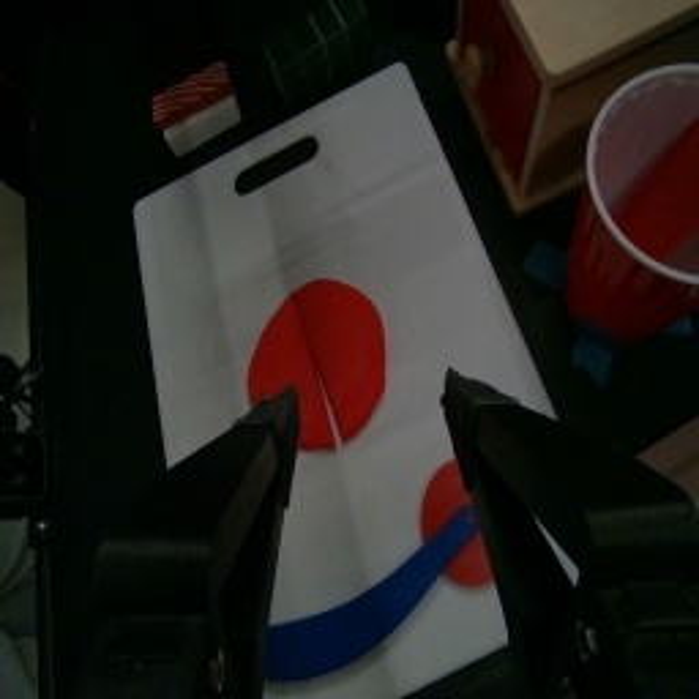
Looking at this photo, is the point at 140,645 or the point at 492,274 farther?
the point at 492,274

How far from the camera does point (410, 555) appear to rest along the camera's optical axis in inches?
11.63

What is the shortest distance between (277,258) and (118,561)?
12.99 inches

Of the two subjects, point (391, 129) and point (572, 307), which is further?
point (391, 129)

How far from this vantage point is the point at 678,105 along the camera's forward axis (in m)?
0.26

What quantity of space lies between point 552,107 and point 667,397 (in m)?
0.17

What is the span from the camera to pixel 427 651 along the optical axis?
276 millimetres

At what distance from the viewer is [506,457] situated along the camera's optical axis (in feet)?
0.33

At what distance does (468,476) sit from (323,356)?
22.7 cm

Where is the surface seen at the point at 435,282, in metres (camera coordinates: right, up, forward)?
(0.069, 0.040, 0.355)

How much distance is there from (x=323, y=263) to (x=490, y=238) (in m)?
0.14

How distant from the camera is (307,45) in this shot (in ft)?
1.37

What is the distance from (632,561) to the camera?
0.232ft

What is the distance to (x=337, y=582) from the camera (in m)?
0.30

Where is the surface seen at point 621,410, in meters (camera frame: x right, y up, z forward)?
(0.191, -0.034, 0.301)

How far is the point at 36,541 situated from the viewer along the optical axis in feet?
1.13

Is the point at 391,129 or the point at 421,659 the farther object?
the point at 391,129
